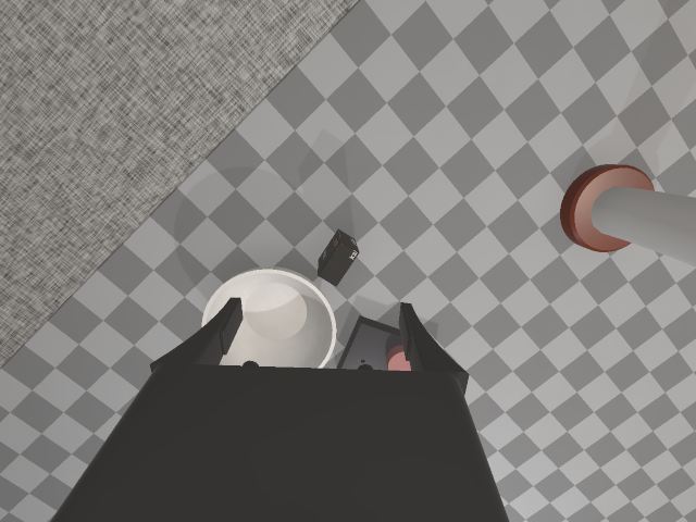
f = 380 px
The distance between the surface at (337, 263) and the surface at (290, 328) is 11.5 cm.
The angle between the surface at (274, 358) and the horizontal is 51 deg.
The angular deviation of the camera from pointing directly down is 16 deg.
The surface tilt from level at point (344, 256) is 0 deg.
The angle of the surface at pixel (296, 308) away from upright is 90 deg.
